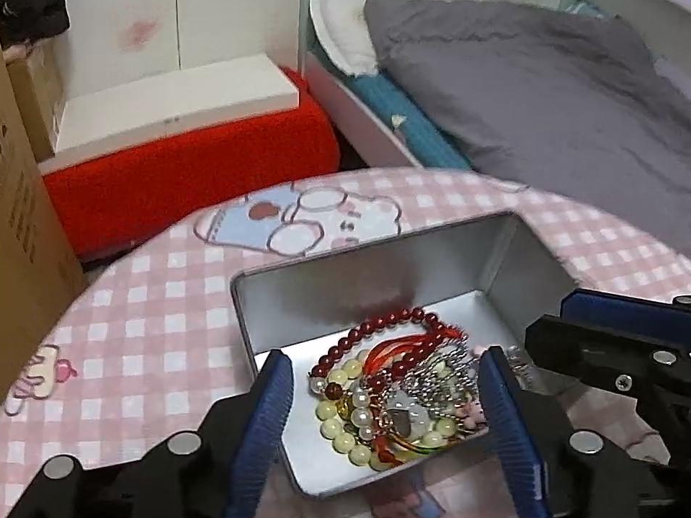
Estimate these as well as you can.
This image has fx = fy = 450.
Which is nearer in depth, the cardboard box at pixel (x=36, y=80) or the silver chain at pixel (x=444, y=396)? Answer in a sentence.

Comparing the cardboard box at pixel (x=36, y=80) and the silver chain at pixel (x=444, y=396), the smaller distance from the camera belongs to the silver chain.

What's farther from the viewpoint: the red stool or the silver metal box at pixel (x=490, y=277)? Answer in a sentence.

Of the red stool and the silver metal box at pixel (x=490, y=277), the one sitting further away is the red stool.

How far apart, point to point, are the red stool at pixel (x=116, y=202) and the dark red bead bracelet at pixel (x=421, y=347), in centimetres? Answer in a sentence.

The red stool at pixel (x=116, y=202) and the dark red bead bracelet at pixel (x=421, y=347) sit about 97.8 cm from each other.

